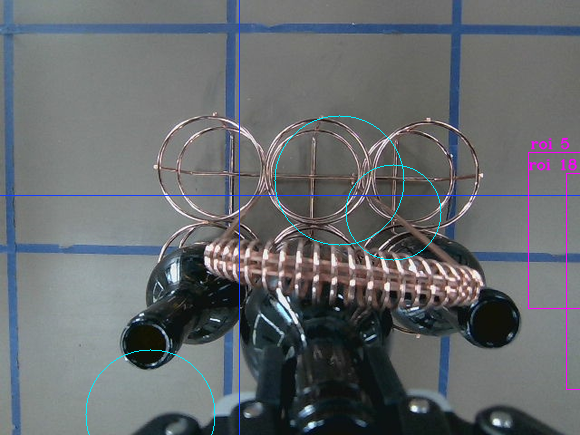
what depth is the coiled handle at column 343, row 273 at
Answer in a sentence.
The image puts the coiled handle at column 343, row 273 at a depth of 138mm.
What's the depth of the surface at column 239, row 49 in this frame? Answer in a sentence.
The surface at column 239, row 49 appears at a camera distance of 445mm.
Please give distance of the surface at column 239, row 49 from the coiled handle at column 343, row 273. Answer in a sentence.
distance from the surface at column 239, row 49 to the coiled handle at column 343, row 273 is roughly 372mm
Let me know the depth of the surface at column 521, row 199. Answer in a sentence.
From the viewpoint of this photo, the surface at column 521, row 199 is 449mm away.
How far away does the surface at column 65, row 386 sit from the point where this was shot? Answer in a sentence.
Looking through the camera, the surface at column 65, row 386 is about 475mm away.
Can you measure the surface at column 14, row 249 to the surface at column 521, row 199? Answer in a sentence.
From the surface at column 14, row 249 to the surface at column 521, row 199 it is 559mm.
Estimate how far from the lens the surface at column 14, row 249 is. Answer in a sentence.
The estimated depth of the surface at column 14, row 249 from the camera is 465mm.
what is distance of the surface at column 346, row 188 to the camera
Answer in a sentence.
Looking through the camera, the surface at column 346, row 188 is about 453mm away.
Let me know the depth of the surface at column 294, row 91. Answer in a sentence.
The distance between the lens and the surface at column 294, row 91 is 447mm.
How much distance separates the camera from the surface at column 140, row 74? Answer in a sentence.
The depth of the surface at column 140, row 74 is 449mm.
